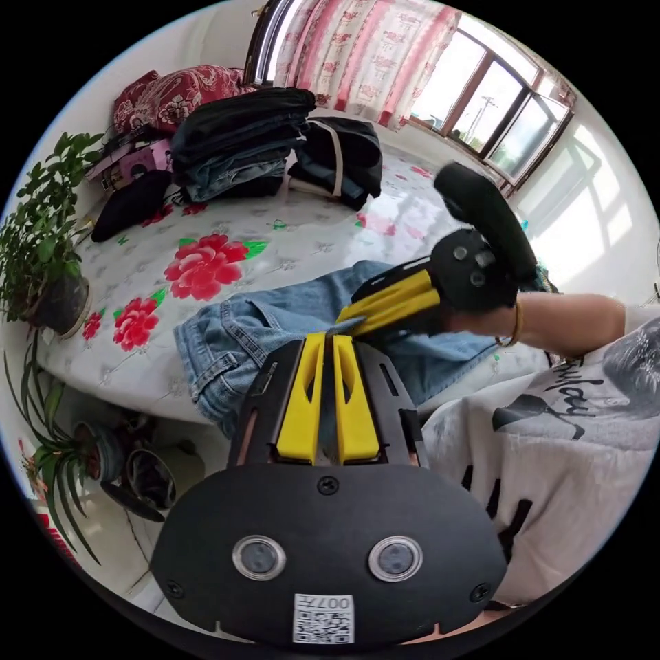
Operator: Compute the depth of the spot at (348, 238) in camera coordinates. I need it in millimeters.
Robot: around 631 millimeters
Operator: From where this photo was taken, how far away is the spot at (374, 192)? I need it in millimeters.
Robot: around 660 millimeters
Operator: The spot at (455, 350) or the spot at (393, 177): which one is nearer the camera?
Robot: the spot at (455, 350)
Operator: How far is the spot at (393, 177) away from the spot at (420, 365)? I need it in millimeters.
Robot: around 1407 millimeters
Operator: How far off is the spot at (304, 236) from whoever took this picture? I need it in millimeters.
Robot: around 583 millimeters
